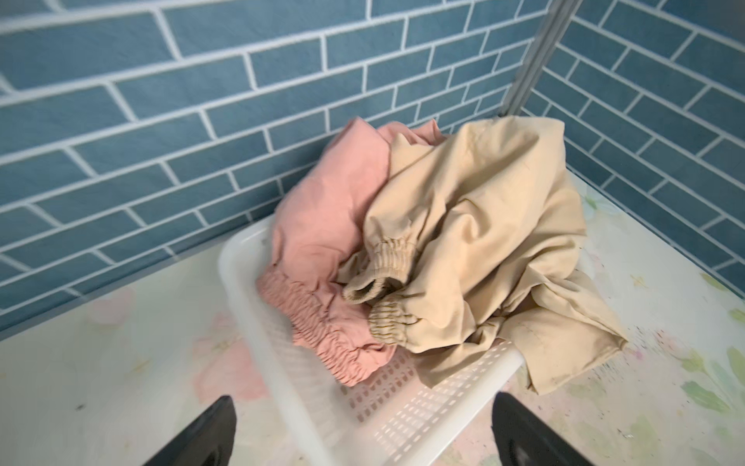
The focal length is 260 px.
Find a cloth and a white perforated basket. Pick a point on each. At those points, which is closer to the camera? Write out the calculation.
Cloth: at (474, 222), depth ≈ 25.3 cm
White perforated basket: at (386, 421), depth ≈ 30.3 cm
Comparison: 25.3 < 30.3
Closer: cloth
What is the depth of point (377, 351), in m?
0.28
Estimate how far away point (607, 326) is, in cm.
24.2
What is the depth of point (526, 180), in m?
0.26
